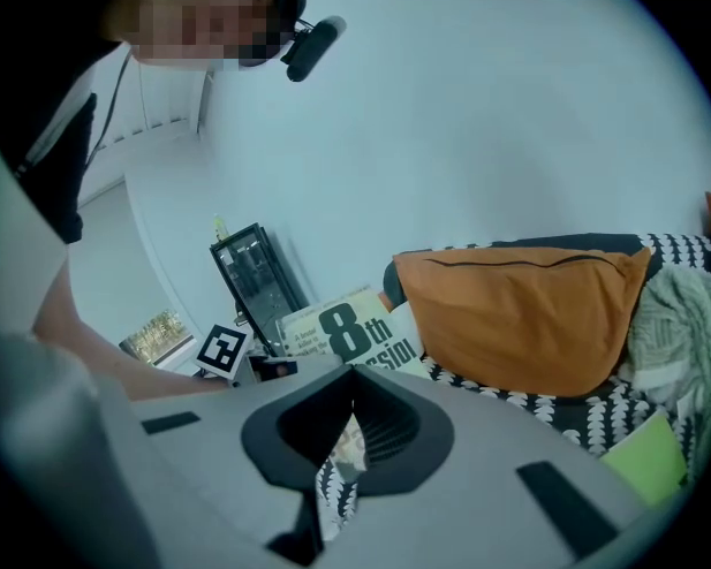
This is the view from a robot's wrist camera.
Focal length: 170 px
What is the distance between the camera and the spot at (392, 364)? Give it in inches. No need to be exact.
Roughly 9 in

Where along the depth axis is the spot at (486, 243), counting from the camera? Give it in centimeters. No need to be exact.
Roughly 42 cm

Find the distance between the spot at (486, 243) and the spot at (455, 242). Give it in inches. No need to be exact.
Roughly 4 in

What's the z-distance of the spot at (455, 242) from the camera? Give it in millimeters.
Roughly 487 mm

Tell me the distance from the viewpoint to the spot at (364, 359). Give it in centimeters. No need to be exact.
Roughly 24 cm

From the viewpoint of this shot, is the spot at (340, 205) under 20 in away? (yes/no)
No

